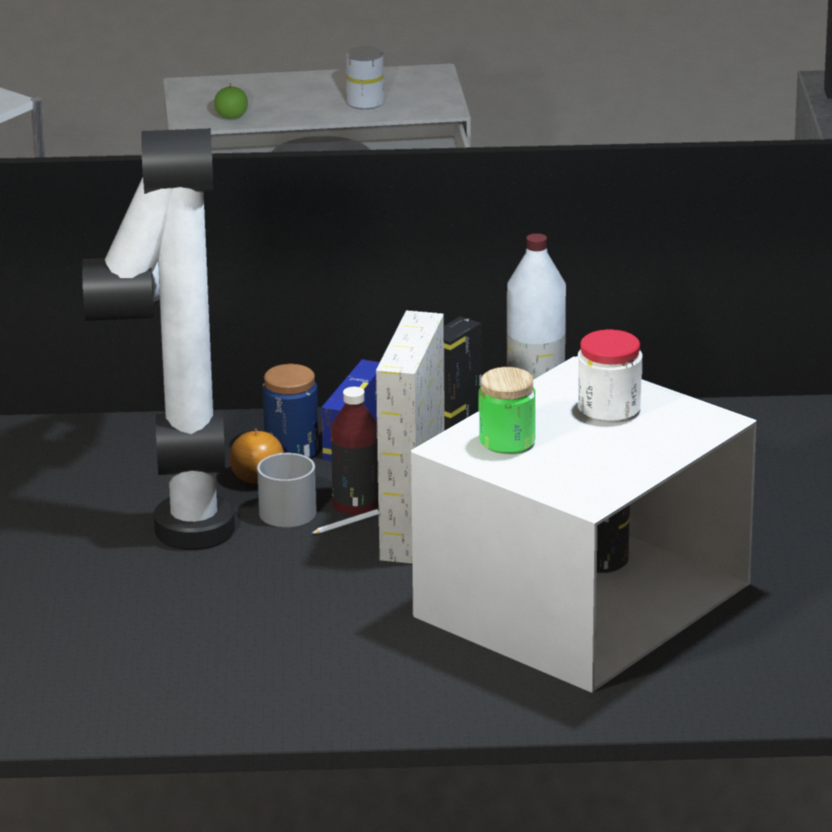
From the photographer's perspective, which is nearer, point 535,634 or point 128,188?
point 535,634

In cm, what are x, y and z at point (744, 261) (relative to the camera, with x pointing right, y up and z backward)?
(53.6, 25.2, -559.0)

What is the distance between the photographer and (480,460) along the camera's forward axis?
4.621m

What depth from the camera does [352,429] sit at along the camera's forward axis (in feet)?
16.283

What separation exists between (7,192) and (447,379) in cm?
83.8

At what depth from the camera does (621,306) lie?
221.31 inches

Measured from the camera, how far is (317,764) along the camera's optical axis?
176.32 inches

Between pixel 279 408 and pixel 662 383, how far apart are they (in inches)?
33.07

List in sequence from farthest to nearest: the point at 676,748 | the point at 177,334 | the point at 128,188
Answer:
the point at 128,188, the point at 177,334, the point at 676,748

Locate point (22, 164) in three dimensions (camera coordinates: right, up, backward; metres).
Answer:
(-0.628, 0.402, -5.470)

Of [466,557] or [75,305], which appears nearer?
[466,557]

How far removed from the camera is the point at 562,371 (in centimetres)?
485.2

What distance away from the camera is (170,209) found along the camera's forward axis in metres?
4.756

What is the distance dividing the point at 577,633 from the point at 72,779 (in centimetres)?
125.8

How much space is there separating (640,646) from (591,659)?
13.8cm

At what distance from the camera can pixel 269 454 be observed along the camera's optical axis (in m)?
5.069

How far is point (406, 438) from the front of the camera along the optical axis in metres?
4.801
